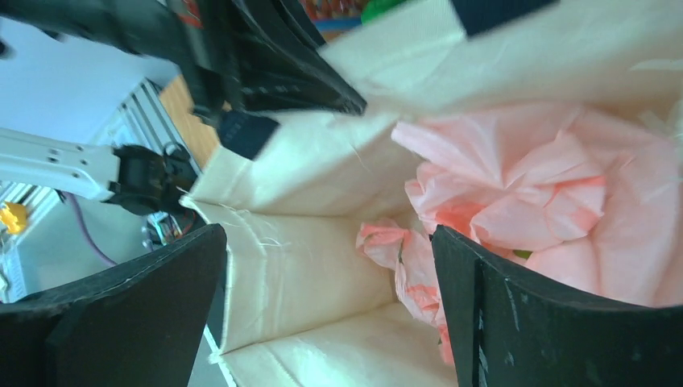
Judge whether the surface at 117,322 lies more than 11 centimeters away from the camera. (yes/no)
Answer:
no
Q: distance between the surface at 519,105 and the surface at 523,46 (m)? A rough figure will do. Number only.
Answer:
0.05
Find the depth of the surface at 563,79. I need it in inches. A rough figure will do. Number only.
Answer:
7
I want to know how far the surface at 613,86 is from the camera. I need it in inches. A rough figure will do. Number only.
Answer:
7
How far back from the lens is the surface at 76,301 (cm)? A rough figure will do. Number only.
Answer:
7
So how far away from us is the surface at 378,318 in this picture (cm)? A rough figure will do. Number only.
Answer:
34
